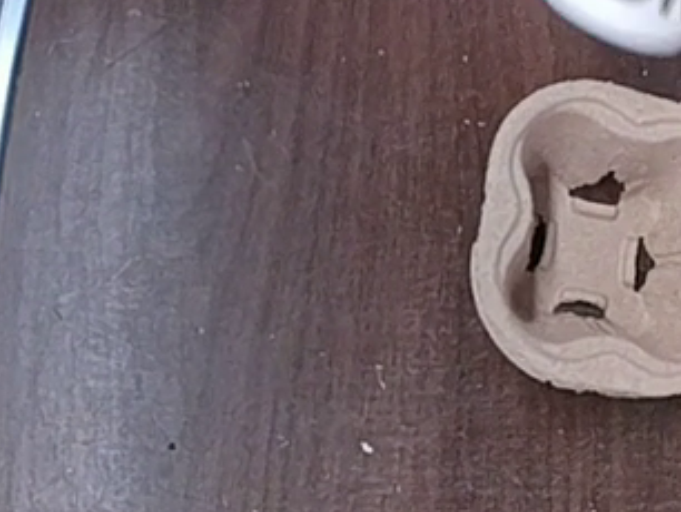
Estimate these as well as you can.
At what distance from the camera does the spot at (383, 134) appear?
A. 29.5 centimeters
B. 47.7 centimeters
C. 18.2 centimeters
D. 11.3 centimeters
A
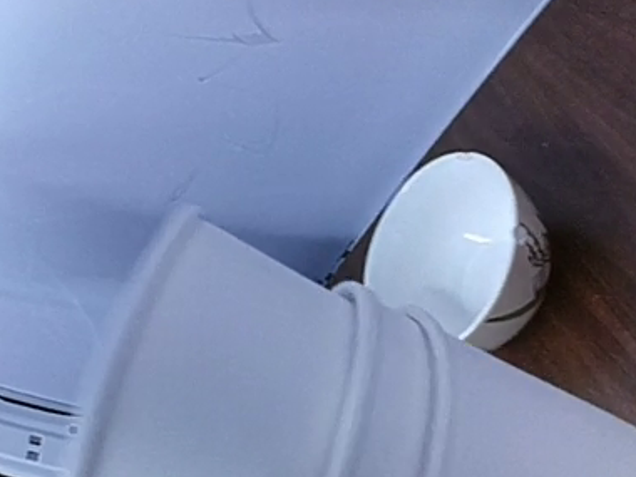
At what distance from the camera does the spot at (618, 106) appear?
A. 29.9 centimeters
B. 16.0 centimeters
A
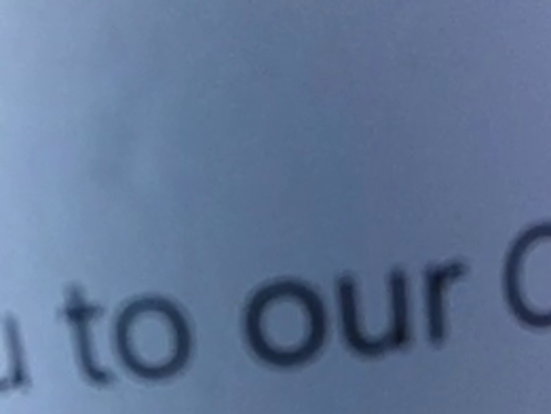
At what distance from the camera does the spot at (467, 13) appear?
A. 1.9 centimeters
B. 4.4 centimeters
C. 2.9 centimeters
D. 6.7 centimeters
B
